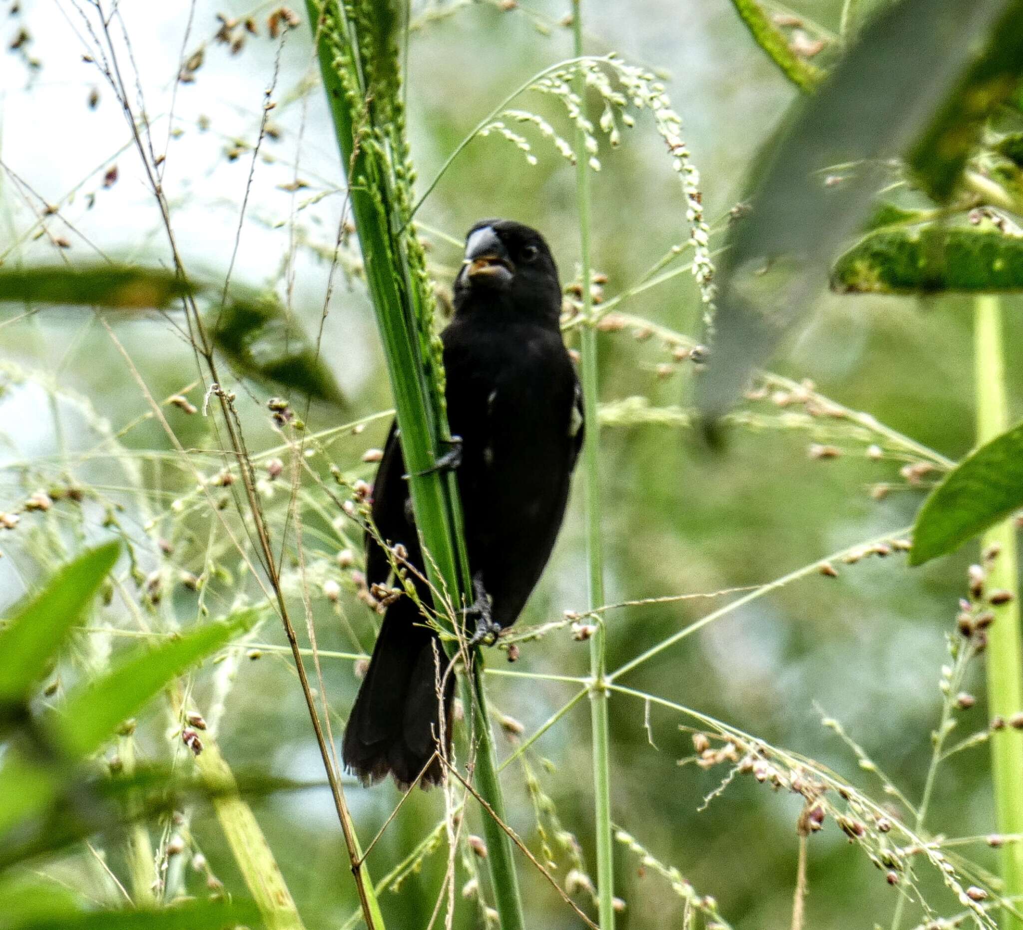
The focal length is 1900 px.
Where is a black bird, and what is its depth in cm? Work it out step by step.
Pixel: (494, 490)
Edges: (396, 781), (543, 241)
Span in the image = sqrt((543 - 396)^2 + (781 - 241)^2) = 560 px
Actual span ≈ 11.8 cm
Depth = focal length * actual span / span in the image = 1900 * 11.8 / 560 = 40.0 cm
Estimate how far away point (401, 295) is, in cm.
25.7
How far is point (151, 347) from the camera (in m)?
0.558
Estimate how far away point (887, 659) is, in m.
0.533
